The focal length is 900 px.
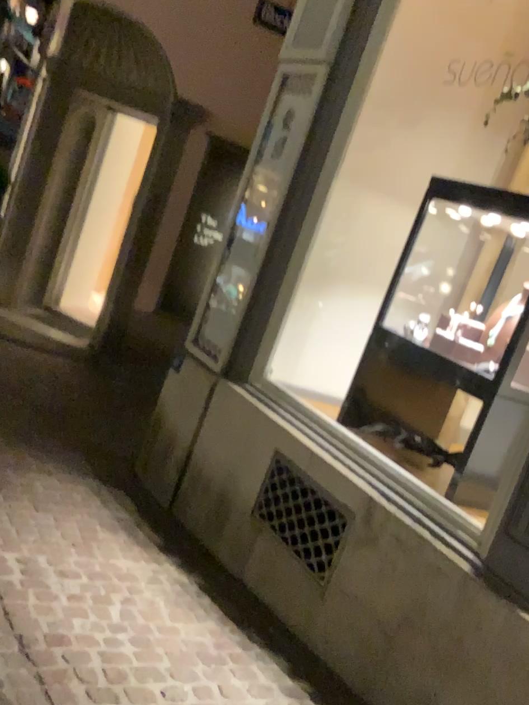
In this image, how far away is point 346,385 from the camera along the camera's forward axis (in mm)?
4365

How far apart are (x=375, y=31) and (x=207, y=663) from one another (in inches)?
112

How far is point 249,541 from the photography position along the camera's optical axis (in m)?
3.96

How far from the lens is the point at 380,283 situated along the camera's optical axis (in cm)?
450

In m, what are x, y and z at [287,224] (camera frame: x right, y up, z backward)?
(0.11, 0.62, -4.40)

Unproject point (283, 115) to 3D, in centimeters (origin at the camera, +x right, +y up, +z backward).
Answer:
(10, 119, -458)

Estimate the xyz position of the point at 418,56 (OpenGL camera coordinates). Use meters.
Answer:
(0.73, 1.40, -4.32)

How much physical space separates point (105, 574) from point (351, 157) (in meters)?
2.21

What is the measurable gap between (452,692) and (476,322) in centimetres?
213

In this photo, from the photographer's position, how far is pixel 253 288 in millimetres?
4522

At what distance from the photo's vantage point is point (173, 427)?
4.74m

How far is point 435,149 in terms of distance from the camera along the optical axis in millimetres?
4469

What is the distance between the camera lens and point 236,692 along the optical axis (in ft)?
9.37

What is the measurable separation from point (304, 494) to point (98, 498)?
1.25 m

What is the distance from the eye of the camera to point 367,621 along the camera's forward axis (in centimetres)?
315

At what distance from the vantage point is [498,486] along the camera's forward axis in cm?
313

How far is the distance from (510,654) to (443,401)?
6.51ft
